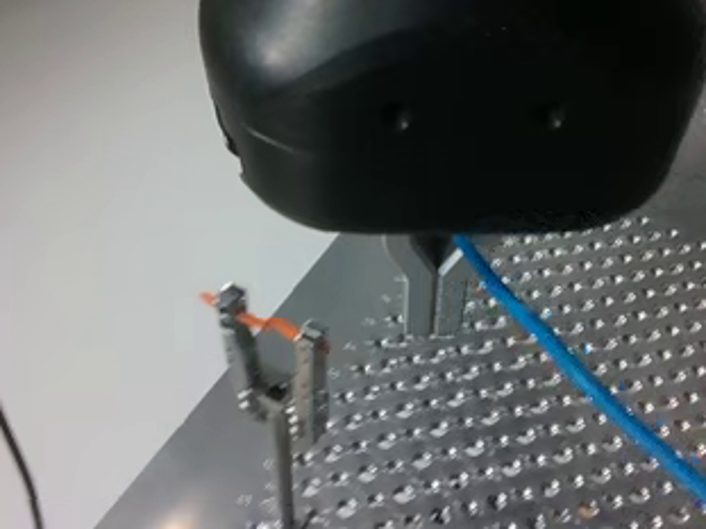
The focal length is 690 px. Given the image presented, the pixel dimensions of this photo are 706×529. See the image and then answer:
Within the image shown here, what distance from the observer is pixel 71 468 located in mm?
336

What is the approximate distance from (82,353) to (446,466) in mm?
202

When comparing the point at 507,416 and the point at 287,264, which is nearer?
the point at 507,416

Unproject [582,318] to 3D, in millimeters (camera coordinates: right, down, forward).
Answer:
(135, 32, 400)

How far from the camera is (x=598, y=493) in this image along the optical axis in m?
0.331

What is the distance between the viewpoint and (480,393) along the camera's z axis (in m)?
0.366

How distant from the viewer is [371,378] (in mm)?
367

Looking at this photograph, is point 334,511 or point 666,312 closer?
point 334,511

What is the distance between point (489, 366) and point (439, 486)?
0.256 ft

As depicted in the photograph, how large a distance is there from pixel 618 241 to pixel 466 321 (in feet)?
0.418

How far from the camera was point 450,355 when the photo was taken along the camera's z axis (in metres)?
0.379

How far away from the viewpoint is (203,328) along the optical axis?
0.390m

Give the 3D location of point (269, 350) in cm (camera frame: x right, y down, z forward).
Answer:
(-4.6, 4.7, 37.7)

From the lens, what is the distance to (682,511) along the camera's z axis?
328mm

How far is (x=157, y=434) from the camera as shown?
1.144ft

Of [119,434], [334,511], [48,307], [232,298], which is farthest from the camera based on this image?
[48,307]

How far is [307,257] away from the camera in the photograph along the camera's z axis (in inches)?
16.75

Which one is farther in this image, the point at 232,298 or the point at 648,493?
the point at 648,493

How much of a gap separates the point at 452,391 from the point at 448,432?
2.4 cm

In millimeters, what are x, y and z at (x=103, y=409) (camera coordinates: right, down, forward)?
(-127, 74, 357)

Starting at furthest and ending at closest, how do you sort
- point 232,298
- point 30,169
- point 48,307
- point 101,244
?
point 30,169 → point 101,244 → point 48,307 → point 232,298

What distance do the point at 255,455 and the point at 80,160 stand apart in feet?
0.833

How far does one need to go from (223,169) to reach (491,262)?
0.194 m
